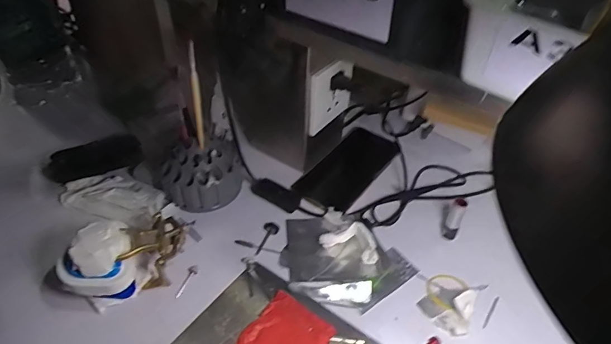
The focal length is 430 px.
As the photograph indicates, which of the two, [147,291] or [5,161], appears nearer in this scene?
[147,291]

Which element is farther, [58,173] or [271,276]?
[58,173]

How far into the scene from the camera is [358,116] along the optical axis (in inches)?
27.48

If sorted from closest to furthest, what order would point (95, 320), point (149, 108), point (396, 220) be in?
1. point (95, 320)
2. point (396, 220)
3. point (149, 108)

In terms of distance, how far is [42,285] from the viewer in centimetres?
46.4

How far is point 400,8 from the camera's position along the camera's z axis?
32.6 cm

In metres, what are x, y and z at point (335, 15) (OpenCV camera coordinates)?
(0.025, -0.131, 0.363)

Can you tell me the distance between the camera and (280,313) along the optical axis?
43.6 cm

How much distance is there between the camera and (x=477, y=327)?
1.449ft

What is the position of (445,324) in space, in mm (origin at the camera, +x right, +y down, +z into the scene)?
(139, 151, 431)

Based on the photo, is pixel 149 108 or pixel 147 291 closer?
pixel 147 291

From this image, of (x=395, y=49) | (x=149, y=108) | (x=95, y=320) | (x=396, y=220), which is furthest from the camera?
(x=149, y=108)

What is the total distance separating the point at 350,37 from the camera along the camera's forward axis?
0.373 metres

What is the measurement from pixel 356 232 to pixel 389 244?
0.177 ft

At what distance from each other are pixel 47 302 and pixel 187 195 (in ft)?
0.593

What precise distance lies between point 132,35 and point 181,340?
82.6 cm

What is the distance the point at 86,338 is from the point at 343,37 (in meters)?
0.374

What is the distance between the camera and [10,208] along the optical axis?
21.32 inches

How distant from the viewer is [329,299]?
0.460 m

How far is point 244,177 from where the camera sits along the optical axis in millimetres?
574

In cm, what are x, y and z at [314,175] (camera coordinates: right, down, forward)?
(1.2, 0.5, 60.9)

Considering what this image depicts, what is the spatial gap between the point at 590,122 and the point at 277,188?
442 millimetres

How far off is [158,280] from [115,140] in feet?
0.756
